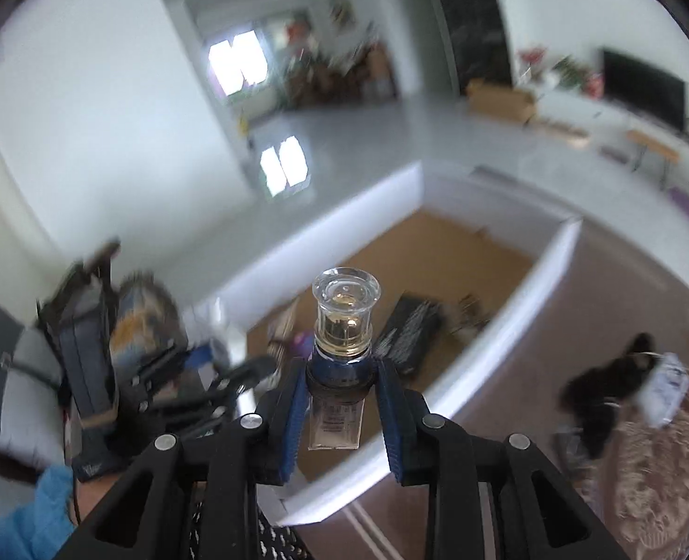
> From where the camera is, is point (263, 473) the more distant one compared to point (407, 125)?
No
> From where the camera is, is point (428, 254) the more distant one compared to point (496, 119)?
No
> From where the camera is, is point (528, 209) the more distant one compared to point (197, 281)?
No
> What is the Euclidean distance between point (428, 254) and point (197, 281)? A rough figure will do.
5ft
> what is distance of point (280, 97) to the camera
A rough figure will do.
14ft
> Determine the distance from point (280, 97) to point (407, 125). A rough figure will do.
9ft
